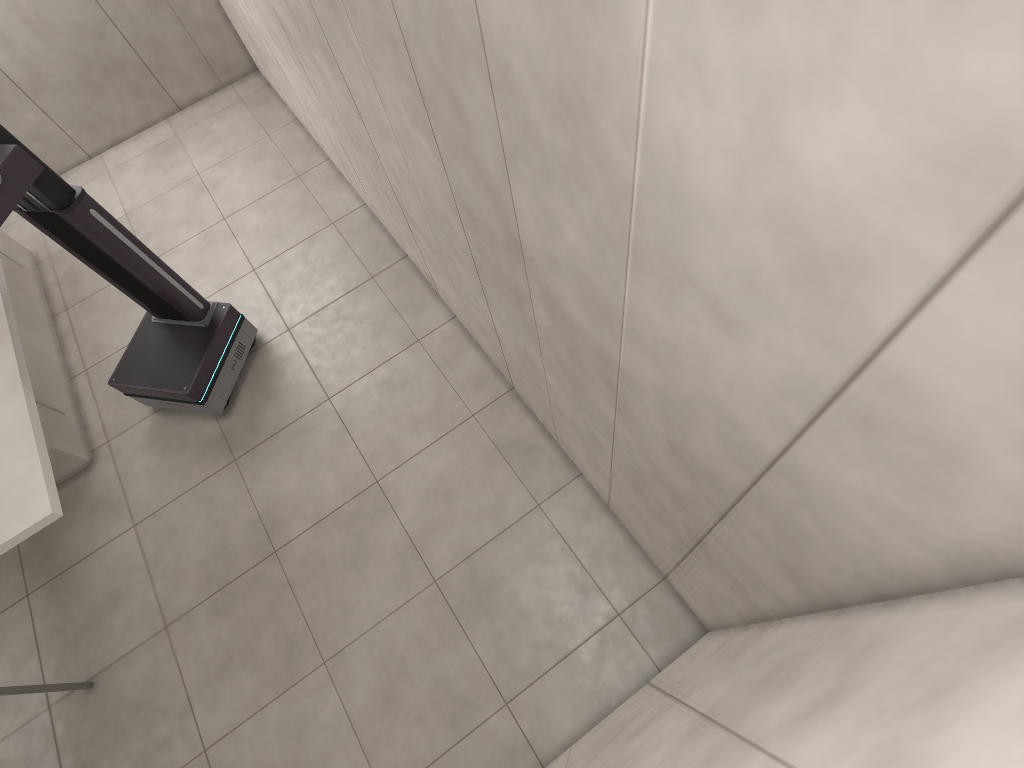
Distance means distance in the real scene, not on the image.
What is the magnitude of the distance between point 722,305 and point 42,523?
1.549m

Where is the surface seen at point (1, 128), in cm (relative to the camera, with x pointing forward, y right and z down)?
(148.0, -140.4, -70.3)

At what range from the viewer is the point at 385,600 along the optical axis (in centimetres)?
188.7

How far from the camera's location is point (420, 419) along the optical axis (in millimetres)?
2181

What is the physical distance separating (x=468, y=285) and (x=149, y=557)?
163.9cm

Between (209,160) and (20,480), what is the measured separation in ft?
7.973

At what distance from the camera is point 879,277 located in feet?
1.307

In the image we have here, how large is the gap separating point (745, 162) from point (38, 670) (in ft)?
8.922

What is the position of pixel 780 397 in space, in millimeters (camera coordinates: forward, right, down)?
(600, 300, 15)

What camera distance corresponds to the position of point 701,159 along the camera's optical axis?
1.593 ft

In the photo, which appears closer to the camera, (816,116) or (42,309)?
(816,116)

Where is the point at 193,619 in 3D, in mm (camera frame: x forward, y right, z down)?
(1952, -1155, 854)

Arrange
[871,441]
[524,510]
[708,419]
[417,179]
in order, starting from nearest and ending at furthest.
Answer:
[871,441] → [708,419] → [417,179] → [524,510]

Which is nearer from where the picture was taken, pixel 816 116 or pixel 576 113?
pixel 816 116

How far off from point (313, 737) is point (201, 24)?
3.698m

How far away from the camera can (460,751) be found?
165.7 cm

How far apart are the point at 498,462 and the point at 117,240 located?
1.526 m

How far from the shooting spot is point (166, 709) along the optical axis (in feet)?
6.002

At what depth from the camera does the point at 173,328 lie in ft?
7.418

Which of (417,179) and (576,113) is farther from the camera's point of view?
(417,179)

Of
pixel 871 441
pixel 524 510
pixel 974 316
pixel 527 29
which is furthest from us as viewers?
pixel 524 510

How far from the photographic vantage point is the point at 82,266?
112.86 inches

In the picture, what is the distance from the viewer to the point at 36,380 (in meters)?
2.303
